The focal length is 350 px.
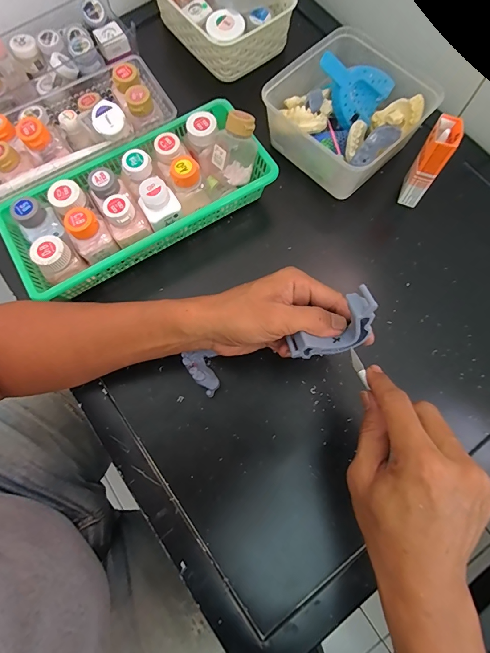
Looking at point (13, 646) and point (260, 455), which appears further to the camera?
point (260, 455)

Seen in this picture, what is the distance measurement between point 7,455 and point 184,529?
0.28 meters

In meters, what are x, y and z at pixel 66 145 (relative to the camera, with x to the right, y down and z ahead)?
(-0.228, -0.231, 0.440)

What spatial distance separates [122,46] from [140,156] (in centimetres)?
21.3

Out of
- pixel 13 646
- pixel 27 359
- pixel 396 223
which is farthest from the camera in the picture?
pixel 396 223

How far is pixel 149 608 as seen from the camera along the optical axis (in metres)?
0.43

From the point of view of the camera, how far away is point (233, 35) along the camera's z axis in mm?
457

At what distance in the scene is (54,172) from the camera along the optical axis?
1.279ft

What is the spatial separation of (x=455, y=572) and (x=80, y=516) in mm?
439

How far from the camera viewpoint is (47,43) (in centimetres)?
44.4

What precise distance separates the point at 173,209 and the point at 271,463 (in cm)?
29.7

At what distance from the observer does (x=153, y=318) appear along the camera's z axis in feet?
1.02

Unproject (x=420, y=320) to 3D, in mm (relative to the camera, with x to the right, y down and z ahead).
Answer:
(203, -7, 399)

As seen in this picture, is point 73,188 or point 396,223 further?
point 396,223

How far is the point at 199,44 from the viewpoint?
1.572ft

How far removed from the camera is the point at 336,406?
375 millimetres

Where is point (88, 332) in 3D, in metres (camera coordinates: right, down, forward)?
(-0.147, 0.006, 0.324)

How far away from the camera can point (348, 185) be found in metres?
0.41

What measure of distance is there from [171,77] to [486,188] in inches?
19.11

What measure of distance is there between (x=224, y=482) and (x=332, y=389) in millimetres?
150

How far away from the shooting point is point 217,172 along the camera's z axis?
420mm

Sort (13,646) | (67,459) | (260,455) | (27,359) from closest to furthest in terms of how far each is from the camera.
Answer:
(13,646), (27,359), (260,455), (67,459)
